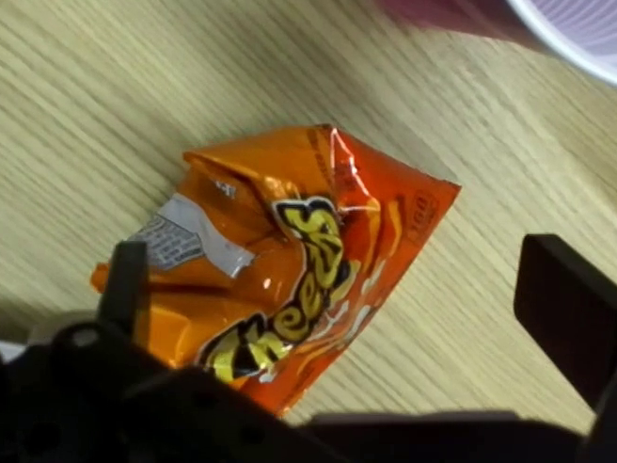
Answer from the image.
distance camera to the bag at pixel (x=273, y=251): 20.6 cm.
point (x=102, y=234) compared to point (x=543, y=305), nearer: Point (x=543, y=305).
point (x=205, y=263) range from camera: 20.8 cm.
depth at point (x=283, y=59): 23.8 cm.
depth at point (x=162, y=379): 9.5 cm.
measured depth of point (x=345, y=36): 24.1 cm.
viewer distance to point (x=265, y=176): 20.2 cm.
